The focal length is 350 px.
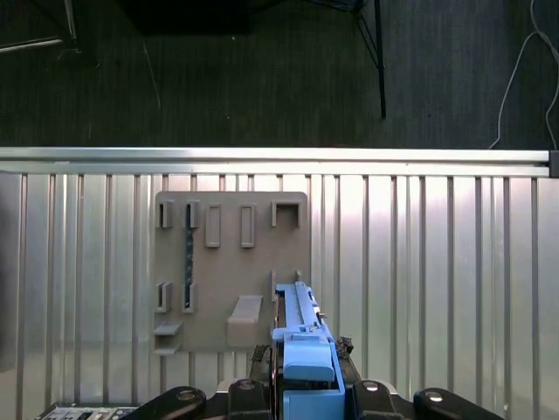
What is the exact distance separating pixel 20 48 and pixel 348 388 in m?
1.44

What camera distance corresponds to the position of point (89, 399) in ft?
1.54

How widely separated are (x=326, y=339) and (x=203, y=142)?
1.22m

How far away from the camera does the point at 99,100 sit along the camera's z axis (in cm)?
129.5

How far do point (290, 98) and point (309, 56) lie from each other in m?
0.17

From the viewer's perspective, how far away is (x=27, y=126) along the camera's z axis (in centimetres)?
129.9

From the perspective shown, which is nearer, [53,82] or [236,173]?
[236,173]

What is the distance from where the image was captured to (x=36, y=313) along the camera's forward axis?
0.47 metres

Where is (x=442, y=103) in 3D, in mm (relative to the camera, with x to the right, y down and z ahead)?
(606, -410, 1276)

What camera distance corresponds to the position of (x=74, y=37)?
1156 millimetres

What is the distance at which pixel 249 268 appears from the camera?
18.27 inches

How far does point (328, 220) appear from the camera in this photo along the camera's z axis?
1.561 ft

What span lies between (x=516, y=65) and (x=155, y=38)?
1361 millimetres

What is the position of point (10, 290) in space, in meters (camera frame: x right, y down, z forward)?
(-0.373, 0.106, 0.472)

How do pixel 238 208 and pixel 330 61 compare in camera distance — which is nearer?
pixel 238 208

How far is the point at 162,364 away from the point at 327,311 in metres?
0.24

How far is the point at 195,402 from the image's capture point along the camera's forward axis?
3.82 inches

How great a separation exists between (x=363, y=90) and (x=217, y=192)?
1.00 meters

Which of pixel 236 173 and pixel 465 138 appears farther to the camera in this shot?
pixel 465 138

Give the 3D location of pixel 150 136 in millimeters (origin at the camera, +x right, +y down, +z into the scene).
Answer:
(-483, -291, 1289)

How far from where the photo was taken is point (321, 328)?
16.7 cm
